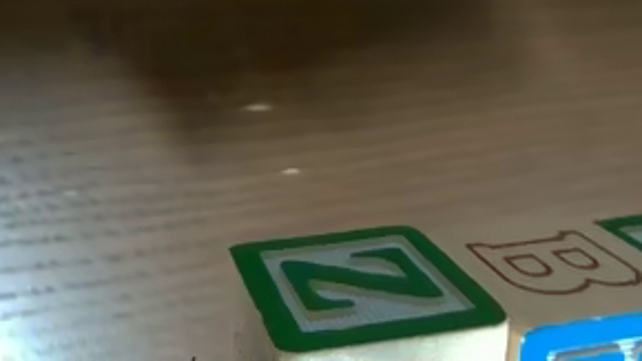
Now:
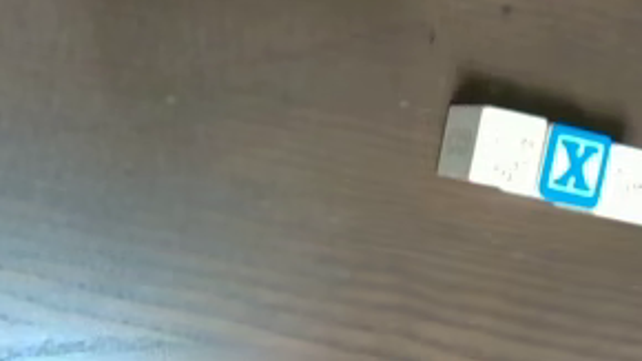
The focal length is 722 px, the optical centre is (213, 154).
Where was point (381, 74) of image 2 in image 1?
[5, 147]
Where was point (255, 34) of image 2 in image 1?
out of view
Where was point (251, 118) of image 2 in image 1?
out of view
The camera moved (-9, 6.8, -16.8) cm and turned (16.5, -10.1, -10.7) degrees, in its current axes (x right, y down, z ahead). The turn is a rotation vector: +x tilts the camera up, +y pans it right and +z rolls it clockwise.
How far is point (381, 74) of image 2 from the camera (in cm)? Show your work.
Same point in image 1: (5, 147)
Lens distortion: small
With the camera's turn undone = (5, 147) rotated by (-16.5, 10.1, 10.7) degrees = (119, 329)
Shift in x = 119 - 381 = -262 px
Pixels from centre = 119 - 213 = -94 px
Depth = (focal length * move right - pixels from centre * move ahead) / shift = (722 * (-9) - (-94) * (-16.8)) / (-262) = (-6498 - 1579.2) / (-262) = -8077.2 / (-262) = 30.8 cm
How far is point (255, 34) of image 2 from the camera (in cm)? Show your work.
Same point in image 1: out of view, so can't triangulate
Depth: about 29.6 cm
